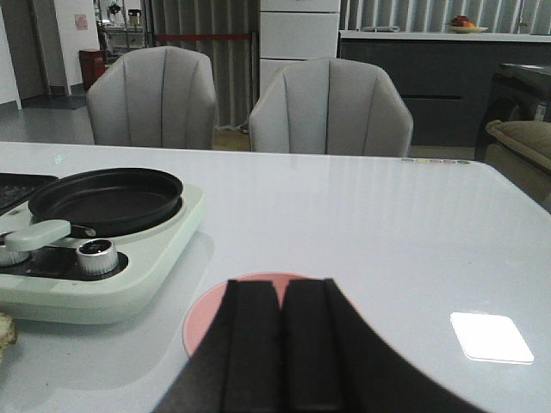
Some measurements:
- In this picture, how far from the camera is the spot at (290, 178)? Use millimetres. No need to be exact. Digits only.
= 793
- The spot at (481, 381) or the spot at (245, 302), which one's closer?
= spot at (245, 302)
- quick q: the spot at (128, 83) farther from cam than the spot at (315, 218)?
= Yes
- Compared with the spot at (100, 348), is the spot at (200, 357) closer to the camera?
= Yes
